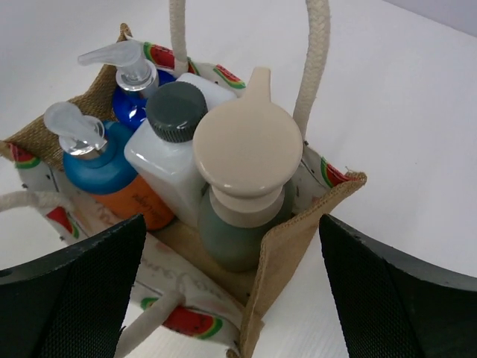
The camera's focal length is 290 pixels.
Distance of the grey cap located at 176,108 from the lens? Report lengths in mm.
161 mm.

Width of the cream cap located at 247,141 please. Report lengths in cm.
4.6 cm.

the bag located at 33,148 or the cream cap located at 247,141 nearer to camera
The cream cap.

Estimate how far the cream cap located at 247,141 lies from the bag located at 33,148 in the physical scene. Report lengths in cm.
16.9 cm.

